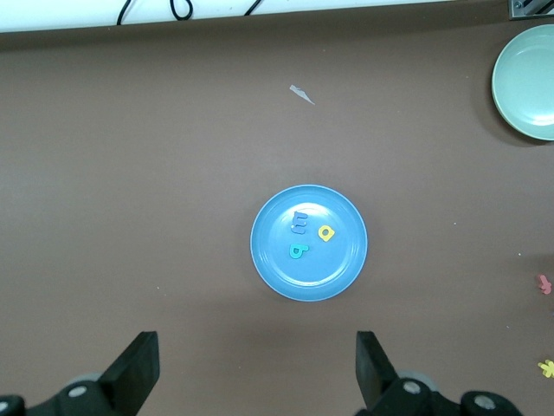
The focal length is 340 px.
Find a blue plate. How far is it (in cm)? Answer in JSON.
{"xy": [308, 237], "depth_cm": 58.5}
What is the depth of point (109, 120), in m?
0.609
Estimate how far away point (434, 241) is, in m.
0.587
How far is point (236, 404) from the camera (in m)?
0.591
